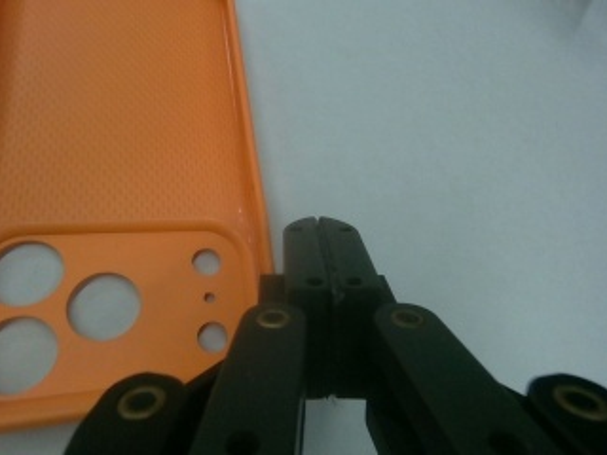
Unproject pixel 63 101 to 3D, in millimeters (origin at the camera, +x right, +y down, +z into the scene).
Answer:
(-62, -33, 102)

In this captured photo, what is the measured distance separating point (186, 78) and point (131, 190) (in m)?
0.055

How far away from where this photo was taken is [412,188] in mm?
153

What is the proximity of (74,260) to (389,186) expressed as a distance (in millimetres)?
104

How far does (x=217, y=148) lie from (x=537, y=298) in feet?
0.408

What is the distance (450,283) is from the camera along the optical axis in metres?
0.142

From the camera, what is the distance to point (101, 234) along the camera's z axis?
0.092 m

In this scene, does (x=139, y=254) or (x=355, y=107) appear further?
(x=355, y=107)

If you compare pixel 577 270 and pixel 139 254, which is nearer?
pixel 139 254

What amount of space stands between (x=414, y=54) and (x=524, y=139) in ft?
0.200

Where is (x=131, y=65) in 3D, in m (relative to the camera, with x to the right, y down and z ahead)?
(-0.052, -0.049, 0.120)

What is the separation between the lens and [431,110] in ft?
0.567

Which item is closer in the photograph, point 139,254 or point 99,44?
point 139,254

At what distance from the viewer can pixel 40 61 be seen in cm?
10.7

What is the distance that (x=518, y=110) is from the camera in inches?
7.57

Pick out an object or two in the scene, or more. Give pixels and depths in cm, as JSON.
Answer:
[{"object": "orange phone case", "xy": [78, 181], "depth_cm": 9.5}]

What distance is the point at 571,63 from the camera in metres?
0.222

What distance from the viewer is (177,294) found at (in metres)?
0.092
